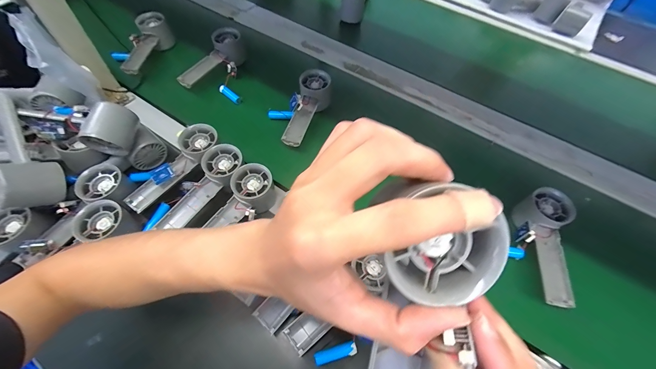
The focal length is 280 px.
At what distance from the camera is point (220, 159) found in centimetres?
41.3

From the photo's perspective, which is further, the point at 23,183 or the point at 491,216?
the point at 23,183

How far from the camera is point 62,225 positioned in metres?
0.371

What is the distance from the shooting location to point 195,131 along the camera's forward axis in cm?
42.5

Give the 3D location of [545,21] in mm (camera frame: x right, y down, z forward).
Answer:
(563, -422, 713)

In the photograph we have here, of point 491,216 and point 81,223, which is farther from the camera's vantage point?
point 81,223

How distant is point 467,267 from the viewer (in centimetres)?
13.8

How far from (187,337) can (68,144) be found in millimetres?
319

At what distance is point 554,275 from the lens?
0.368m

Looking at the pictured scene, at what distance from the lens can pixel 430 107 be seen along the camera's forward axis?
0.545m

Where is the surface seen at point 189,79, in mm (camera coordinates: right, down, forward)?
(-265, -201, 528)

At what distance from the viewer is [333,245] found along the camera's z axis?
0.377ft

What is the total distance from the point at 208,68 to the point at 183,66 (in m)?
0.045

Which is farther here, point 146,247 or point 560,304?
point 560,304

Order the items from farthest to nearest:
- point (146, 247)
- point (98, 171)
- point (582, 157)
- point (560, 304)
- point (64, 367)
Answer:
1. point (582, 157)
2. point (98, 171)
3. point (560, 304)
4. point (64, 367)
5. point (146, 247)

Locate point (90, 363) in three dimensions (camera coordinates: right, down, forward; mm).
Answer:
(-273, 206, 317)

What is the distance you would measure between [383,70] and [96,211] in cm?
58.2

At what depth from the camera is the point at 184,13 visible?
66.5cm

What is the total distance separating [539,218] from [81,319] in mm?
609

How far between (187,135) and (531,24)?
0.854 meters

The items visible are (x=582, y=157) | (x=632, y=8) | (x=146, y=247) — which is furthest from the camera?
(x=632, y=8)

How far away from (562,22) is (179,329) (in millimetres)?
1037

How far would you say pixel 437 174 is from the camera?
0.129 metres
